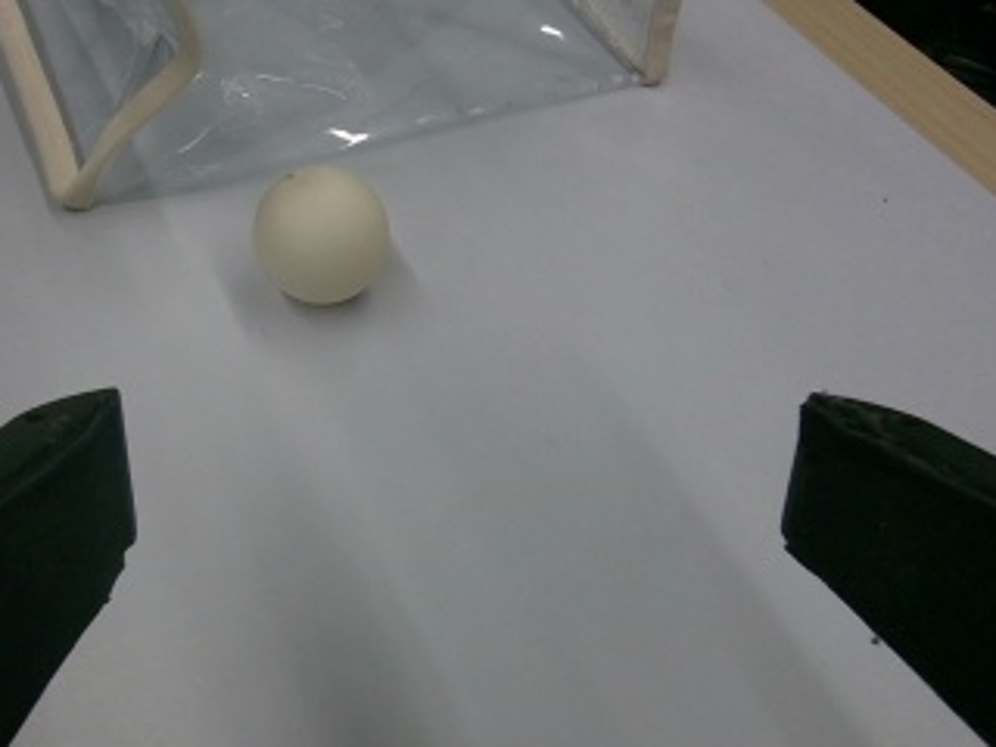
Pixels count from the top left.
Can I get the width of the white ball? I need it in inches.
roughly 1.5 in
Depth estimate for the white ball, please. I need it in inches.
roughly 7.2 in
